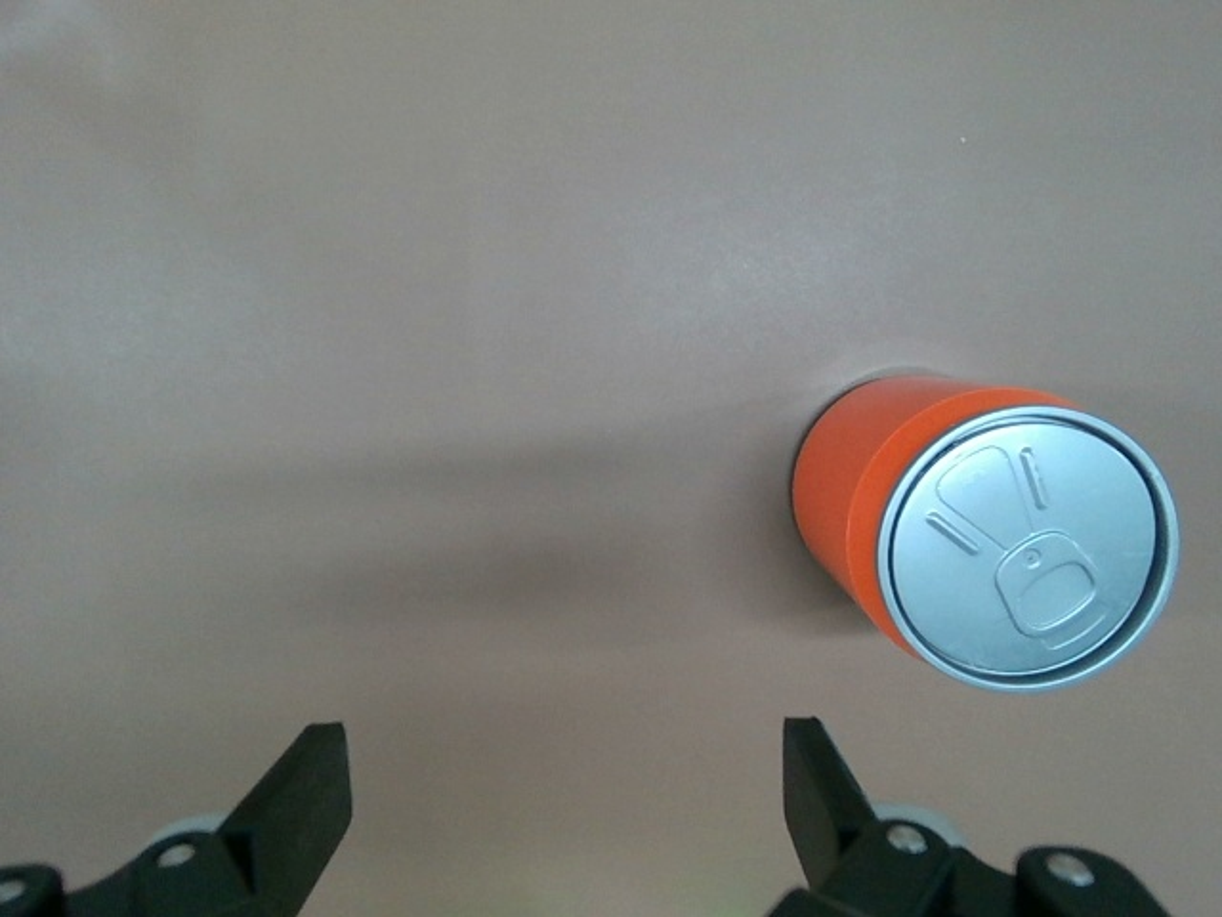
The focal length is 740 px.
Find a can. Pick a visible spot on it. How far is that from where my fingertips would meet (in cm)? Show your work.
Where the fingertips would meet: pixel (567, 730), depth ≈ 16.4 cm
Can: pixel (990, 520), depth ≈ 41.7 cm
Forward = object depth − fingertip depth = 41.7 − 16.4 = 25.3 cm
Right of the fingertips ≈ 22.3 cm
Down from the fingertips ≈ -2.6 cm
Straight-line distance = √(forward² + right² + down²) = √(25.3² + 22.3² + (-2.6)²) = 33.8 cm
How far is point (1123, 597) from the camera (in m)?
0.422
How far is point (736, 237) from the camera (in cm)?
59.1
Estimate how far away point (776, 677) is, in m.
0.646
